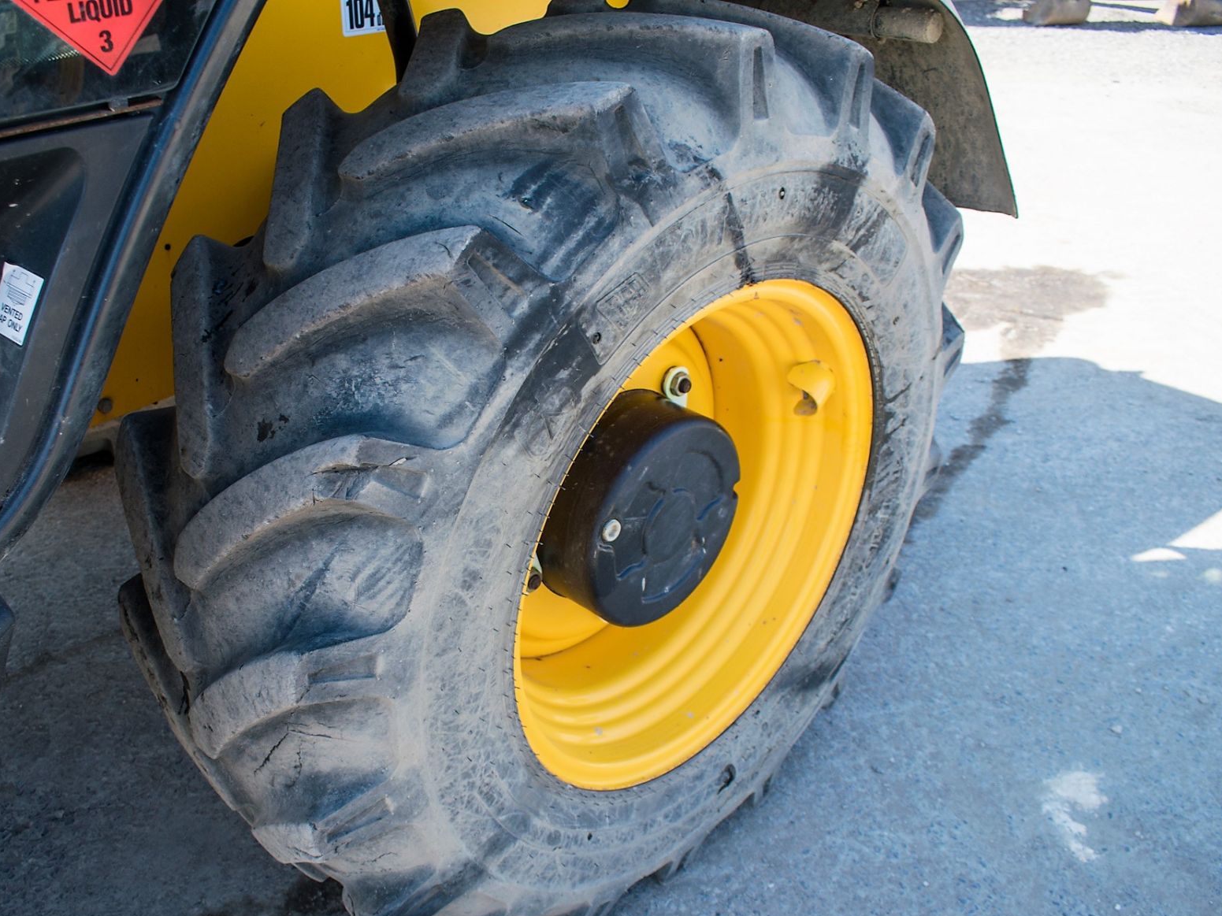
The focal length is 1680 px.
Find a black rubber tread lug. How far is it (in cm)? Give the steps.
Pixel: (366, 354)
Edges: (182, 447), (527, 269)
Size in the image = √((527 − 182)² + (447 − 269)²) = 388 px
Actual size ≈ 31.2 cm
Distance = focal length × actual size ÷ size in the image = 1680 × 31.2 ÷ 388 = 135.1 cm
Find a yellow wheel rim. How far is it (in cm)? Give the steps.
Pixel: (760, 565)
Edges: (588, 788), (841, 307)
Size in the image = √((841 − 588)² + (788 − 307)²) = 543 px
Actual size ≈ 62.3 cm
Distance = focal length × actual size ÷ size in the image = 1680 × 62.3 ÷ 543 = 192.8 cm
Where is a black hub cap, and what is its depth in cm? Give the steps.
Pixel: (640, 511)
Edges: (592, 611), (689, 411)
Size in the image = √((689 − 592)² + (611 − 411)²) = 222 px
Actual size ≈ 22.8 cm
Distance = focal length × actual size ÷ size in the image = 1680 × 22.8 ÷ 222 = 172.5 cm
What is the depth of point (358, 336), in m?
1.358
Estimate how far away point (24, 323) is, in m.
1.223
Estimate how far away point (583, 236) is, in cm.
137.5
